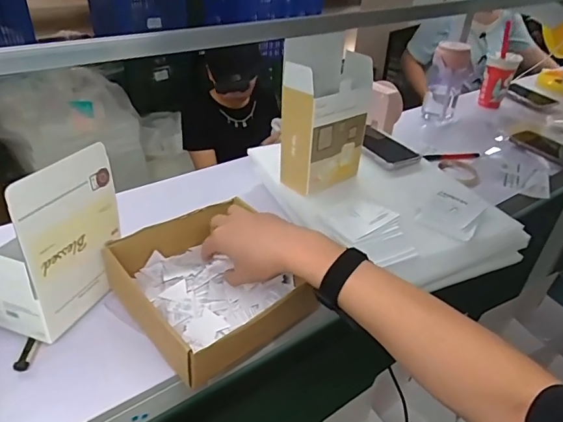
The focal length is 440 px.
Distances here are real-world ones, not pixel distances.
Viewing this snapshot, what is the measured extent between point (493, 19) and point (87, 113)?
2.074m

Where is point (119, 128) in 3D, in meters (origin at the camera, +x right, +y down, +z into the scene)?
(-0.874, -0.443, 2.388)

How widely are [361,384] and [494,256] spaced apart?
0.316 metres

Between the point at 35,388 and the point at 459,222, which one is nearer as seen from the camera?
the point at 35,388

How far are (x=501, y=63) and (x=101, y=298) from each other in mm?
1169

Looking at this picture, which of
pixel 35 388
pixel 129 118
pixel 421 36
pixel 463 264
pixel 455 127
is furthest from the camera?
pixel 129 118

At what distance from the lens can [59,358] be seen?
1.716ft

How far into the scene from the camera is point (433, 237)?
0.650m

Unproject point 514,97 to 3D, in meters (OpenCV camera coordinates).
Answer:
(0.710, -0.348, 1.351)

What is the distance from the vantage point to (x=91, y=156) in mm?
514

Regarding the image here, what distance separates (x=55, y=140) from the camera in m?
2.150

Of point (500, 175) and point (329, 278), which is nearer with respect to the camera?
point (329, 278)

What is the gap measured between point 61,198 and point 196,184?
390 millimetres

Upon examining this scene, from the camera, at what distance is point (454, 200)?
70.7 cm

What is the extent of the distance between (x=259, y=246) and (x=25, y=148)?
211.5 cm

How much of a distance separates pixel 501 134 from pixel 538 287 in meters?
0.408

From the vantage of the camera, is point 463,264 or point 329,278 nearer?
point 329,278

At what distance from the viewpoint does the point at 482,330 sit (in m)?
0.400

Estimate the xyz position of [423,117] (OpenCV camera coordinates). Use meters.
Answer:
(0.374, -0.247, 1.168)

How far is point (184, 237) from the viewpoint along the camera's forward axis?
0.644m

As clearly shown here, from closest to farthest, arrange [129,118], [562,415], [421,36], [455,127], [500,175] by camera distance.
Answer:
[562,415]
[500,175]
[455,127]
[421,36]
[129,118]

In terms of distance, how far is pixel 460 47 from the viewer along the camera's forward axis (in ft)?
3.533

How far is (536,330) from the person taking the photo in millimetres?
1098
